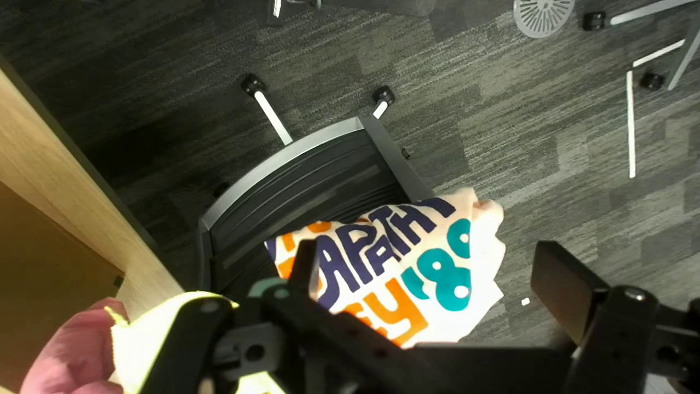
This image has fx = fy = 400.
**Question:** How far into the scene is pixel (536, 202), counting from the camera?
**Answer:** Its depth is about 1.69 m.

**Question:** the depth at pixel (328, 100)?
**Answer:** I'd estimate 1.33 m.

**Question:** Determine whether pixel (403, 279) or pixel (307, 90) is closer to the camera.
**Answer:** Going with pixel (403, 279).

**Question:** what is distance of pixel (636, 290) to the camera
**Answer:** Around 0.12 m.

